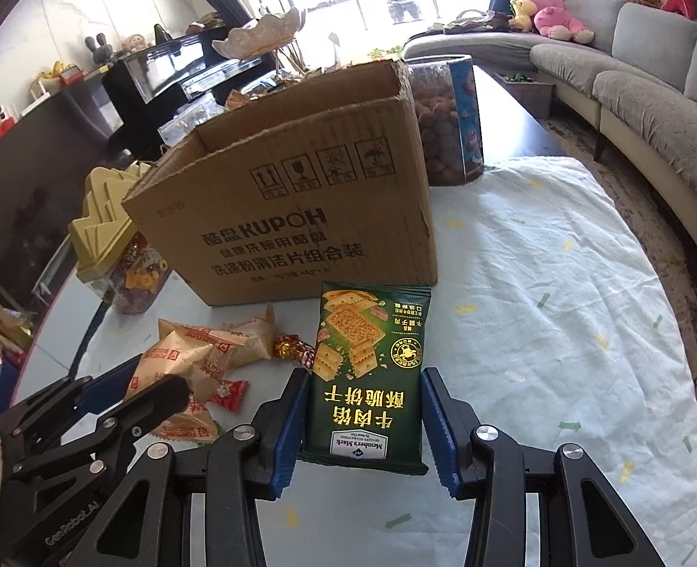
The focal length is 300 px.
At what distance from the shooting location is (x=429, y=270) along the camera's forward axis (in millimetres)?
215

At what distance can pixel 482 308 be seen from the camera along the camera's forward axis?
205mm

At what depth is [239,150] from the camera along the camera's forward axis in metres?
0.151

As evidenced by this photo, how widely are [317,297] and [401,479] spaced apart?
0.161 m

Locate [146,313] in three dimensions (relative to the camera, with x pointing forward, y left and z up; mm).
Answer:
(343, 275, -37)

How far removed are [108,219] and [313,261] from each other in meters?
0.313

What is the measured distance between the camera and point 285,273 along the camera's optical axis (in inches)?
9.28

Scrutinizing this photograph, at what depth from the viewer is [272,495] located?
6.0cm

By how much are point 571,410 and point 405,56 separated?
6.299 feet

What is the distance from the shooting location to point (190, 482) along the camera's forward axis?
2.31 inches

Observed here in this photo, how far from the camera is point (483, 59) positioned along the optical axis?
121.4 centimetres

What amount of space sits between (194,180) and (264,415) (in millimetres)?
155

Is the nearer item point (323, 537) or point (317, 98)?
point (323, 537)

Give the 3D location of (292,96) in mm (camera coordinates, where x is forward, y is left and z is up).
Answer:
(248, 56, 180)

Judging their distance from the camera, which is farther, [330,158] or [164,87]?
[164,87]

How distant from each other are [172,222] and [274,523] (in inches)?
8.84

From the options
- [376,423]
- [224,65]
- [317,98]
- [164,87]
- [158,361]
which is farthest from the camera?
[224,65]

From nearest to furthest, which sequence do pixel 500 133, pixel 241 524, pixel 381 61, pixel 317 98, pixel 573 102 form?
1. pixel 241 524
2. pixel 381 61
3. pixel 317 98
4. pixel 500 133
5. pixel 573 102

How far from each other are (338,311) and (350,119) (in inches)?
3.63

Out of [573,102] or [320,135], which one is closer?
[320,135]

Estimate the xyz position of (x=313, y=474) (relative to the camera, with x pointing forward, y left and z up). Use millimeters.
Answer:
(164, 23, -121)

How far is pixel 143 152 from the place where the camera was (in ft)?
4.719

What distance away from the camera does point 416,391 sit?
0.334 feet
